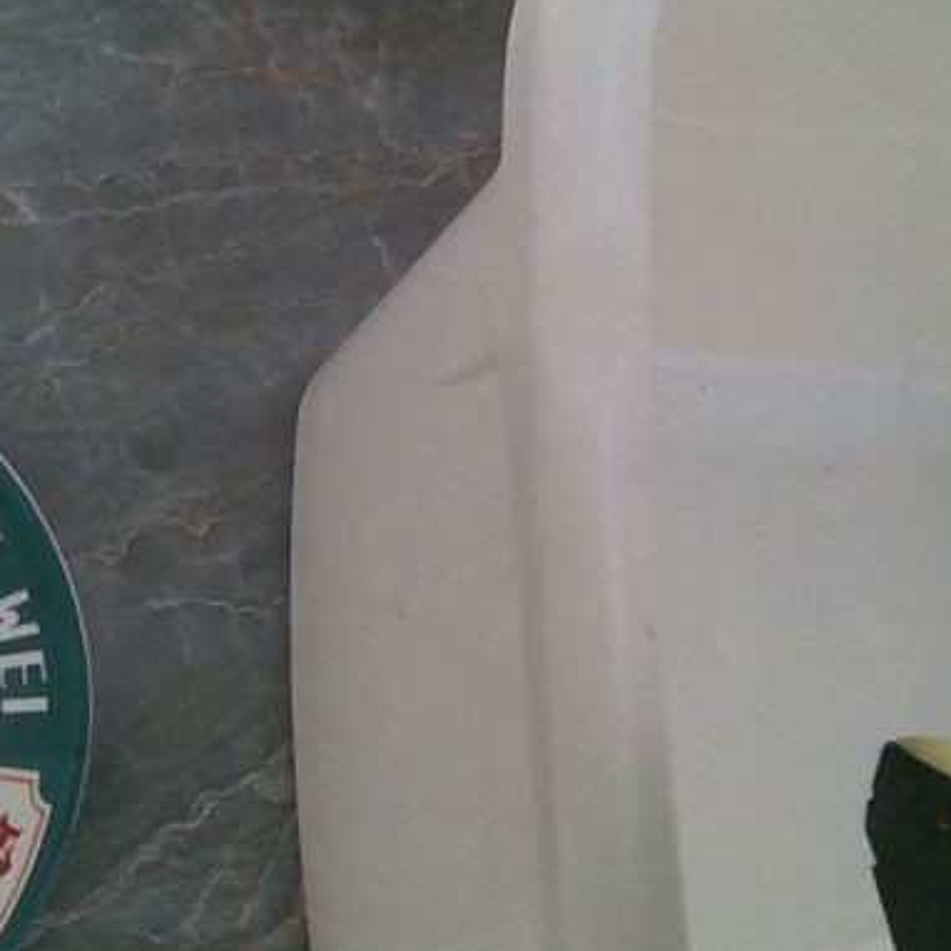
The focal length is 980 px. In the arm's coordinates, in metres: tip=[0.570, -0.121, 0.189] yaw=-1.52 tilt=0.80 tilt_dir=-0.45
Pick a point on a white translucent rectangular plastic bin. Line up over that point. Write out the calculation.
White translucent rectangular plastic bin: pixel (817, 402)
Where the gripper would land: (130, 710)
Error right in the picture ≈ 0.228 m
Error up in the picture ≈ 0.097 m
Picture right, in the arm's axes = (cos(yaw), sin(yaw)) = (cos(-1.52), sin(-1.52)) = (0.051, -0.999)
Picture up, in the arm's axes = (-sin(yaw), cos(yaw)) = (0.999, 0.051)
Move = error right × picture right + error up × picture up = 0.228 × (0.051, -0.999) + 0.097 × (0.999, 0.051) = (0.109, -0.223) m
Target = tip + move = (0.570, -0.121) + (0.109, -0.223) = (0.679, -0.344) m
Distance to move = √(0.109² + (-0.223)²) = 0.248 m
Already lined up (within 0.02 m)? 0.248 ≥ 0.02, so no
